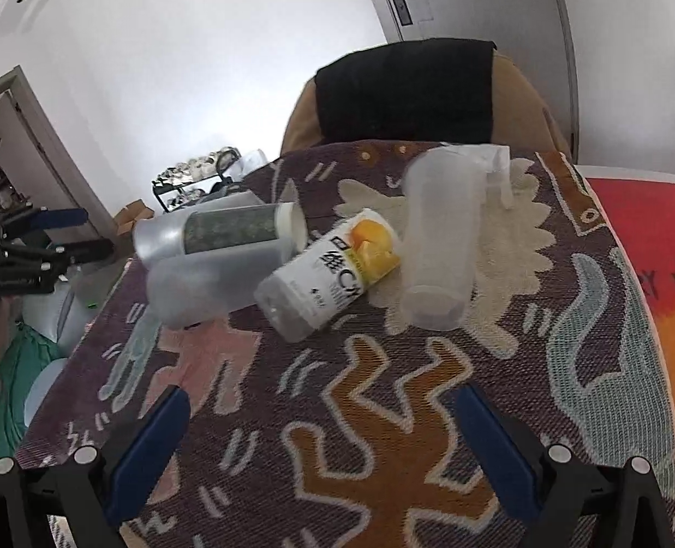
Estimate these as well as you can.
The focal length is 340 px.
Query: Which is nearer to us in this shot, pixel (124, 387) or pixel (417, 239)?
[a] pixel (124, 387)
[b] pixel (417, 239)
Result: [b]
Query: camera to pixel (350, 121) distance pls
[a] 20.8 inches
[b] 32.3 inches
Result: [a]
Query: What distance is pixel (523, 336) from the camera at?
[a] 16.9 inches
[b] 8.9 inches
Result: [b]
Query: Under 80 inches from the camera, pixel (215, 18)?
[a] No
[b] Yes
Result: [b]
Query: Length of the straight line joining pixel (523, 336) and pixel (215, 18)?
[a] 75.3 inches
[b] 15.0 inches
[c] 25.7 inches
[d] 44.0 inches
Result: [a]
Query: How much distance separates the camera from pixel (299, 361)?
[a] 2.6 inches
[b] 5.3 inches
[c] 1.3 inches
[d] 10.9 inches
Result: [d]
